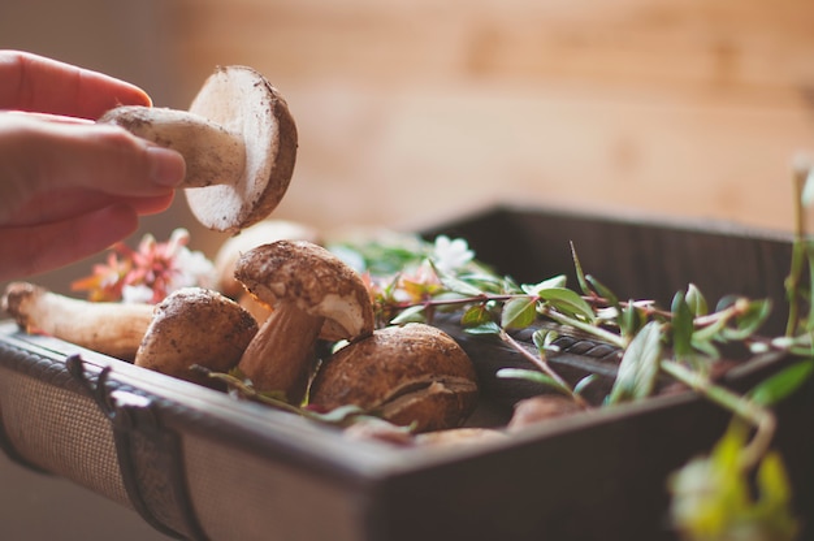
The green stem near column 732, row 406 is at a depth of 19 inches.
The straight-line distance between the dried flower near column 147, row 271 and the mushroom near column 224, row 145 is 5 inches.
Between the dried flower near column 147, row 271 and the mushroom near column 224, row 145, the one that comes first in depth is the mushroom.
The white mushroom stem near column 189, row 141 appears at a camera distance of 21 inches.
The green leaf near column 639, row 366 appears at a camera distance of 20 inches.
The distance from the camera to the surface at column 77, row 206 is 23 inches.
